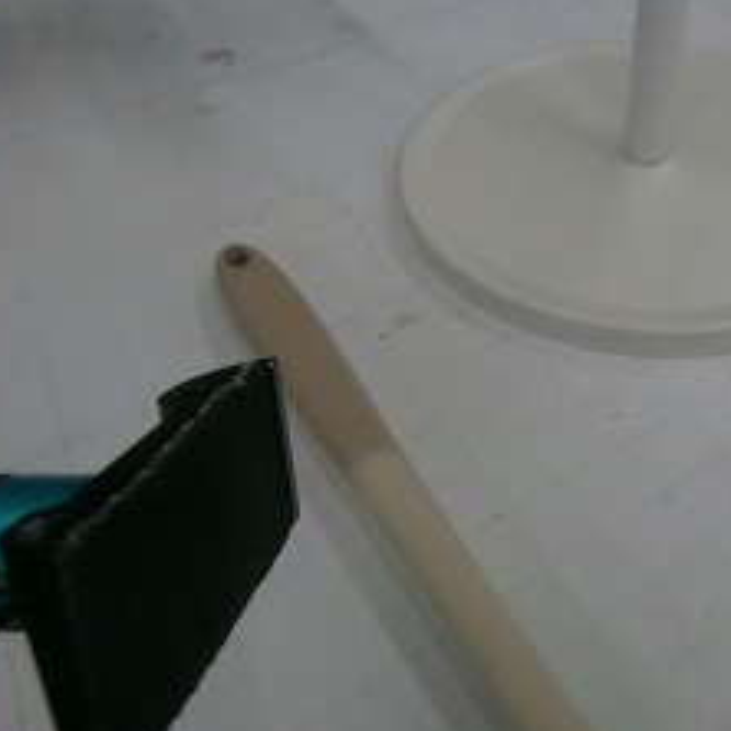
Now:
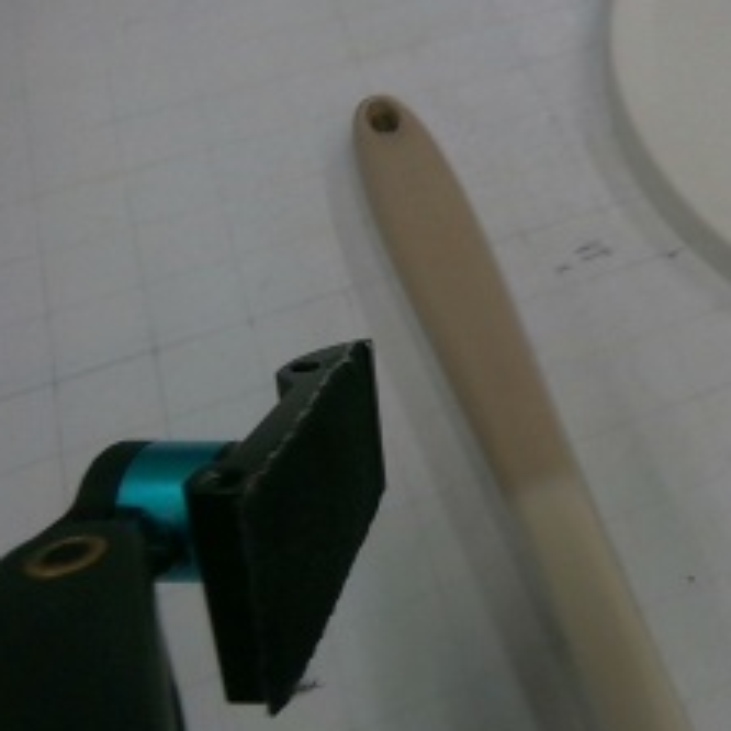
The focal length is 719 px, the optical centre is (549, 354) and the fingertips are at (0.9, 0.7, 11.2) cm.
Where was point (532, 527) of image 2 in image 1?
[368, 489]
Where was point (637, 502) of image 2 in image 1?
[454, 474]
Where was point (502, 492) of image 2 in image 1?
[344, 472]
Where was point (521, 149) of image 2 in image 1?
[346, 266]
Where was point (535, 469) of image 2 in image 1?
[365, 449]
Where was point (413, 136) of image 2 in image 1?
[260, 266]
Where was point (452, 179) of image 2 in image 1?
[291, 287]
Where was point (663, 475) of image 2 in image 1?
[471, 453]
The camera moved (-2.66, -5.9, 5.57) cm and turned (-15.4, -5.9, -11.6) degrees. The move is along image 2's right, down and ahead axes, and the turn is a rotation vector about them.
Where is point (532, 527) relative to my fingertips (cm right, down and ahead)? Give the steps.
Match in image 1: (368, 489)
Lens distortion: small
Without the rotation = (368, 489) rotated by (15.4, 5.9, 11.6) degrees = (443, 264)
Shift in y = 264 - 527 = -263 px
Pixels from centre = 264 - 354 = -90 px
Depth = (focal length × move down - pixels from centre × move ahead) / shift = (719 × (-5.9) - (-90) × 5.57) / (-263) = (-4242.1 - (-501.3)) / (-263) = -3740.8 / (-263) = 14.2 cm
Right of the camera = (x - centre x) × depth / focal length = (532 - 549) × 14.2 / 719 = -0.3 cm
Down from the camera = (y - centre y) × depth / focal length = (527 - 354) × 14.2 / 719 = 3.4 cm
Offset = (right, down, depth) - fingertips = (-0.3, 3.4, 14.2) - (0.9, 0.7, 11.2) = (-1.2, 2.7, 3.0) cm
If I closed now, would that point be between the fingertips? no
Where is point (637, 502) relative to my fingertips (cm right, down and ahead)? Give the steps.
Match in image 1: (454, 474)
Lens distortion: small
Without the rotation = (454, 474) rotated by (15.4, 5.9, 11.6) degrees = (526, 267)
Shift in y = 267 - 502 = -235 px
Pixels from centre = 267 - 354 = -87 px
Depth = (focal length × move down - pixels from centre × move ahead) / shift = (719 × (-5.9) - (-87) × 5.57) / (-235) = (-4242.1 - (-484.59)) / (-235) = -3757.51 / (-235) = 16.0 cm
Right of the camera = (x - centre x) × depth / focal length = (637 - 549) × 16.0 / 719 = 2.0 cm
Down from the camera = (y - centre y) × depth / focal length = (502 - 354) × 16.0 / 719 = 3.3 cm
Offset = (right, down, depth) - fingertips = (2.0, 3.3, 16.0) - (0.9, 0.7, 11.2) = (1.1, 2.6, 4.8) cm
If I closed now, would that point be between the fingertips? no
